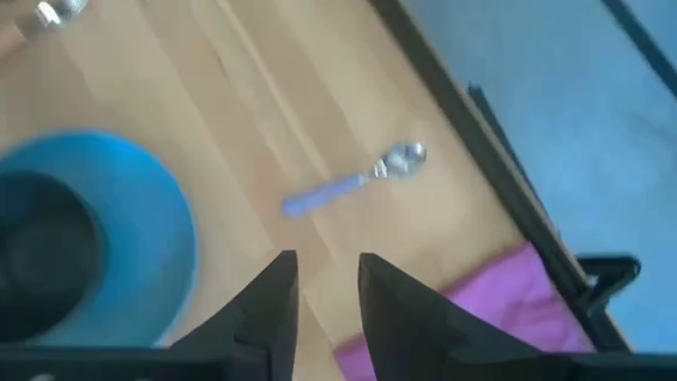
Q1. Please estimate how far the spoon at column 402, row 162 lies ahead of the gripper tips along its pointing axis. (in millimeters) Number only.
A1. 328

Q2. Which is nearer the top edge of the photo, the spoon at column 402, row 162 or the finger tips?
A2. the spoon at column 402, row 162

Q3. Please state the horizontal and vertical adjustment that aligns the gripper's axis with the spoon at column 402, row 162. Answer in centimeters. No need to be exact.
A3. right 11; down 4

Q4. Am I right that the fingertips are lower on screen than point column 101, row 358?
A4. no

